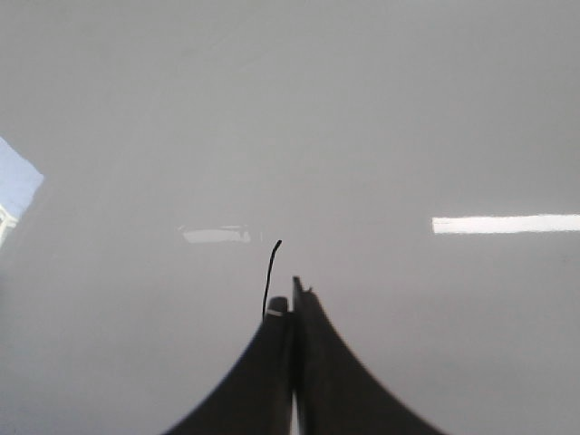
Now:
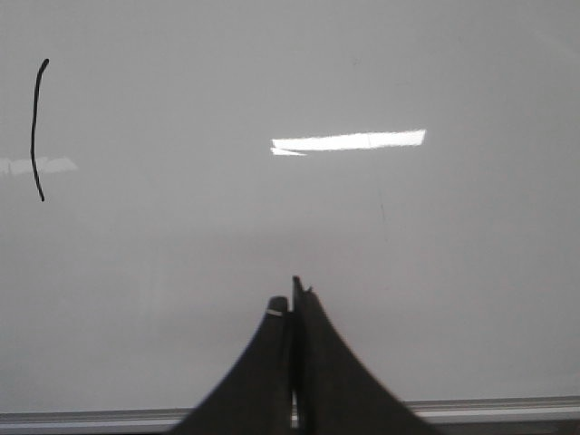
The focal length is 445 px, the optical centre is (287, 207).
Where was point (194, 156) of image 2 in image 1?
[398, 333]
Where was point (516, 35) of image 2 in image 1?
out of view
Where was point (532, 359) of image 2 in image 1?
out of view
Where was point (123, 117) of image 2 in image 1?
[337, 291]
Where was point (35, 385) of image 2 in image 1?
out of view
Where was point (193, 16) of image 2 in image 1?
[402, 210]
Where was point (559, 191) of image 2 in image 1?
out of view
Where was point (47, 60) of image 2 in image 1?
[280, 240]
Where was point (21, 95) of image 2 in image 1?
[258, 266]
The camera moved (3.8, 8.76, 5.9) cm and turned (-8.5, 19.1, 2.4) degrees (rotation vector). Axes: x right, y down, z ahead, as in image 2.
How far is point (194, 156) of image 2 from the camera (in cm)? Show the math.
Same point in image 1: (398, 333)
Lens distortion: small
With the camera's turn undone = (398, 333) rotated by (8.5, -19.1, -2.4) degrees = (250, 260)
Parallax in y = 260 - 156 = 104 px
Pixels from centre = 260 - 207 = 53 px
Depth = (focal length * move down - pixels from centre * move ahead) / parallax = (445 * 8.76 - 53 * 5.9) / 104 = (3898.2 - 312.7) / 104 = 3585.5 / 104 = 34.5 cm
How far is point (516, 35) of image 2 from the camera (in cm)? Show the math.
Same point in image 1: out of view, so can't triangulate
Estimated depth ≈ 33.3 cm
